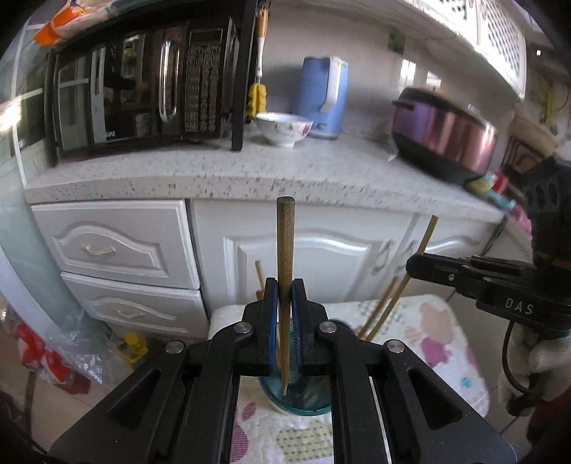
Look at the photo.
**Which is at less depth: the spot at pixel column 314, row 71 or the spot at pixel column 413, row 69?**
spot at pixel column 314, row 71

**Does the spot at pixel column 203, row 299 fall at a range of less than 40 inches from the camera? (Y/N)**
Y

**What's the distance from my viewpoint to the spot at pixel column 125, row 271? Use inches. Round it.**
15

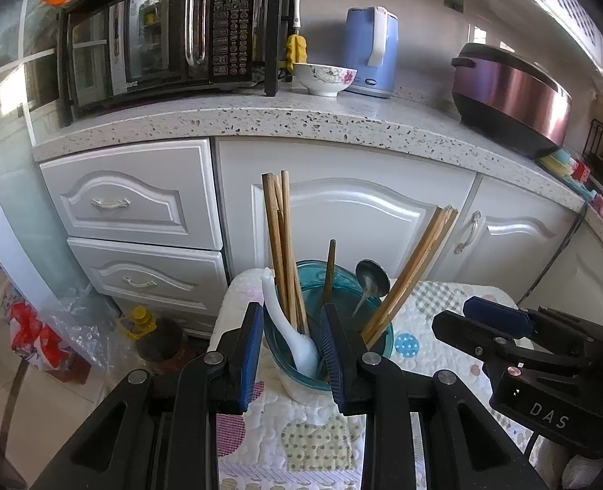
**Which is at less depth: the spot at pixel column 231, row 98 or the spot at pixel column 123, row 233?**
spot at pixel column 231, row 98

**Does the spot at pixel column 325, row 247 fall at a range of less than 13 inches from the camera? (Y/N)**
N

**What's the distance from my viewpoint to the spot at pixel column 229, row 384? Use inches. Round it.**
3

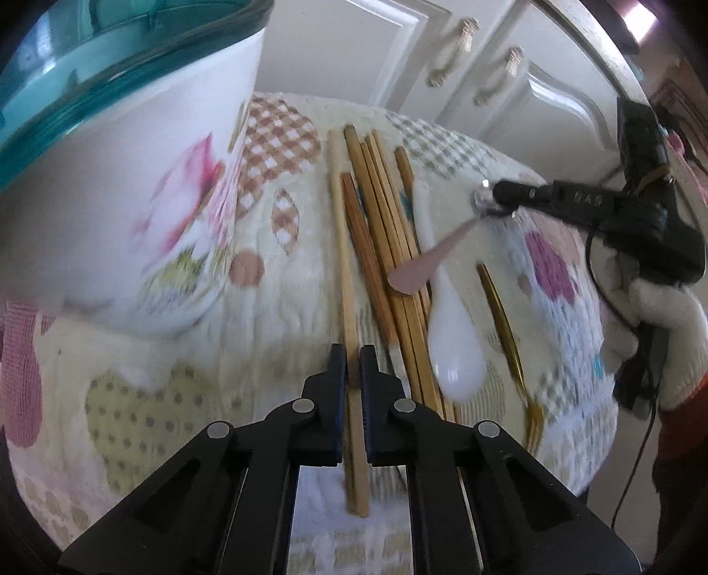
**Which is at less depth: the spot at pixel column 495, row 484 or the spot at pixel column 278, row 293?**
spot at pixel column 495, row 484

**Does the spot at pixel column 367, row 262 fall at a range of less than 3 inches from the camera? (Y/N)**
N

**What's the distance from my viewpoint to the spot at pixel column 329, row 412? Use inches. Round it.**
3

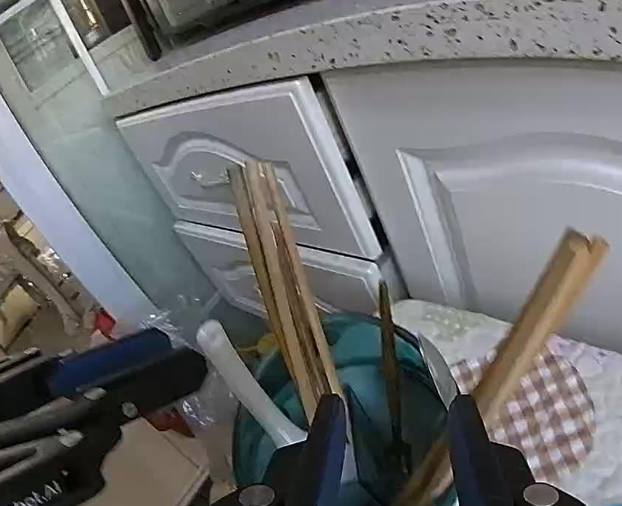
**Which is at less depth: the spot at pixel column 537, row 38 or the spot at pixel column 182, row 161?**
spot at pixel column 537, row 38

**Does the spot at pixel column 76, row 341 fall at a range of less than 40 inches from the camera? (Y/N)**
N

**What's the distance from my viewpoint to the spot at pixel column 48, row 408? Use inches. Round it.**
5

